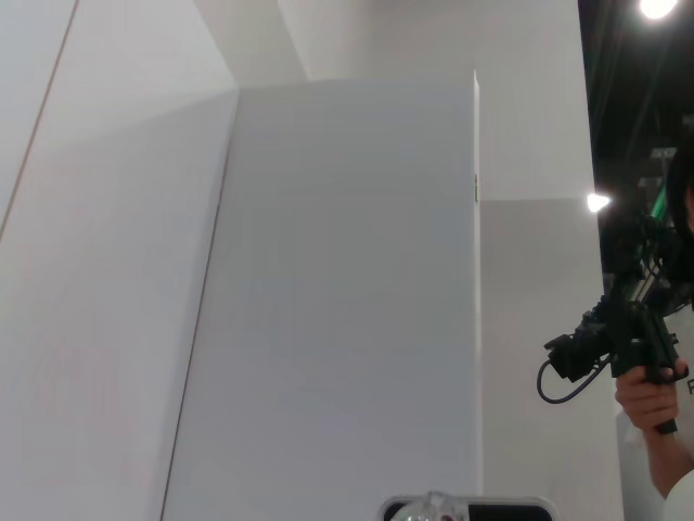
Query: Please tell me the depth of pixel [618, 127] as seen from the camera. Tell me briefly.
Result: Looking through the camera, pixel [618, 127] is about 4497 mm away.
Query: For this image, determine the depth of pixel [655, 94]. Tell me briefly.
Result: From the viewpoint of this photo, pixel [655, 94] is 4160 mm away.
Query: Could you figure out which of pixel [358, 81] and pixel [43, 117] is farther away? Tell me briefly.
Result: Given pixel [358, 81] and pixel [43, 117], the farther one from the lens is pixel [358, 81].
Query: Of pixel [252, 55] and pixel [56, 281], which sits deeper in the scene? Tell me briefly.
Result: Of pixel [252, 55] and pixel [56, 281], the more remote from the camera is pixel [252, 55].
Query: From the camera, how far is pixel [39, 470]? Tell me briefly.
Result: Along the camera's viewing axis, pixel [39, 470] is 597 mm out.
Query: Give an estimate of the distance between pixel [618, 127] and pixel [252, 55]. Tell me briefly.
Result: The Euclidean distance from pixel [618, 127] to pixel [252, 55] measures 3873 mm.
